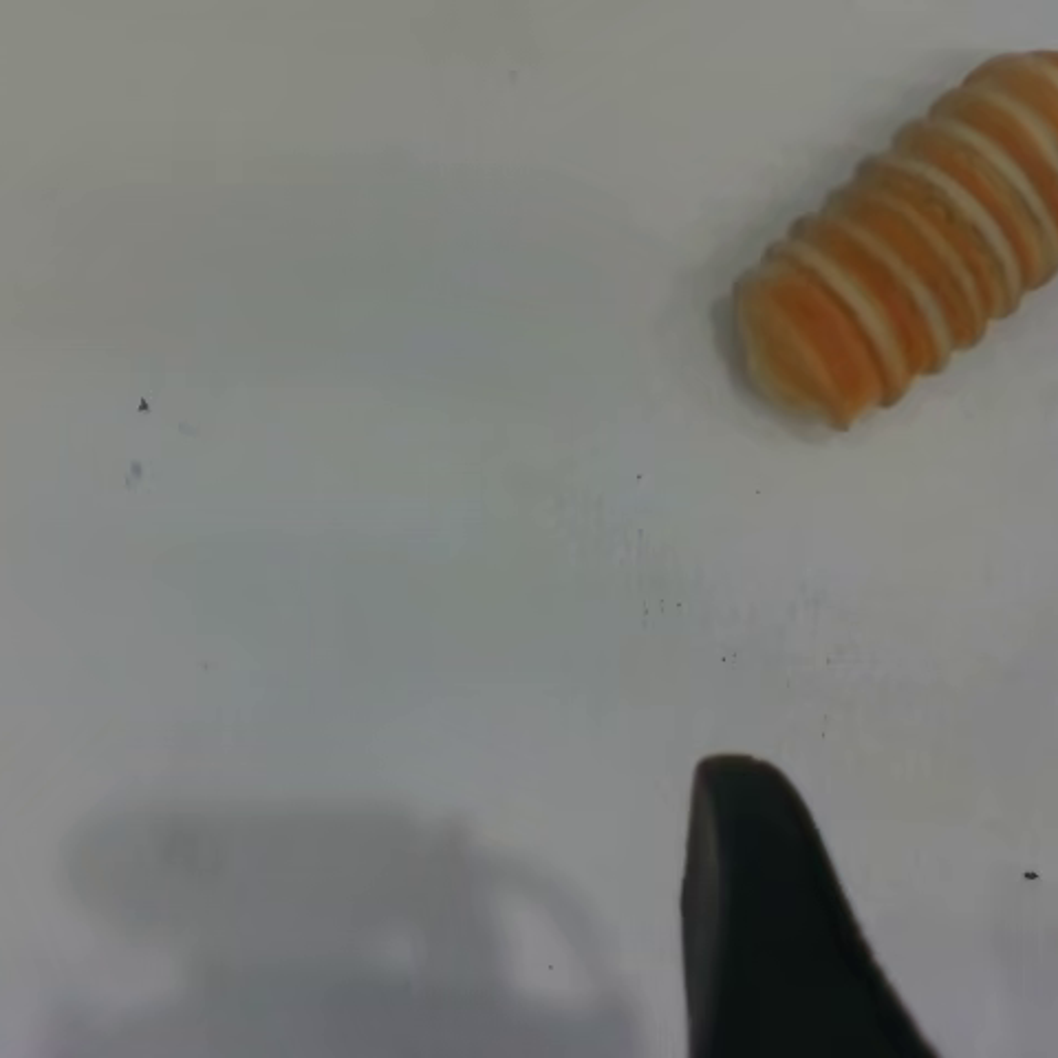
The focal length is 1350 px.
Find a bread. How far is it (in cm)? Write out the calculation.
Pixel: (984, 197)
Opposite edges: (869, 159), (1002, 316)
Span in the image = sqrt((1002 - 869)^2 + (316 - 159)^2) = 206 px
True span ≈ 6.2 cm
Depth = focal length * true span / span in the image = 1350 * 6.2 / 206 = 40.6 cm
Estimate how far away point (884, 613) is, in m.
0.411
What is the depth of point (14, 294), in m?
0.422
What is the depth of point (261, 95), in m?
0.442
